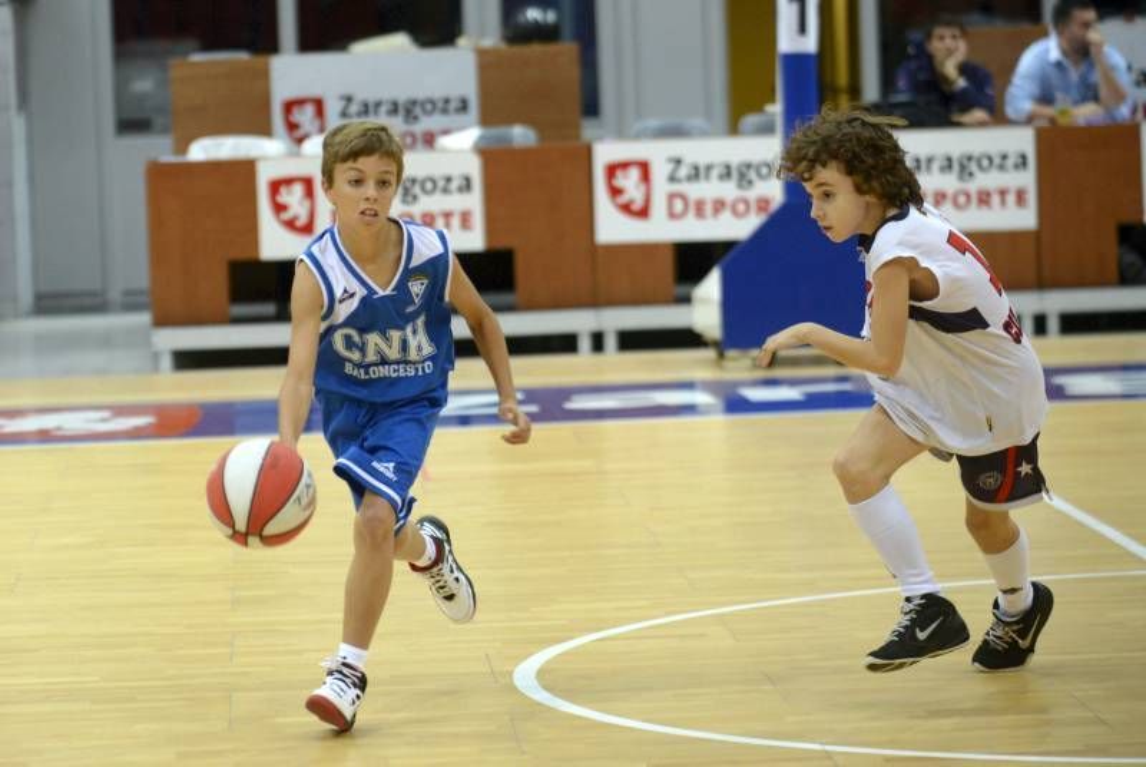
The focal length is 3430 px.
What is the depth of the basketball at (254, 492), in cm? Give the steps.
Endpoints: (205, 492), (316, 492)
Real size ≈ 25.6 cm
Apparent size = 316 - 205 = 111 px
Depth = focal length × real size / apparent size = 3430 × 25.6 / 111 = 791.1 cm
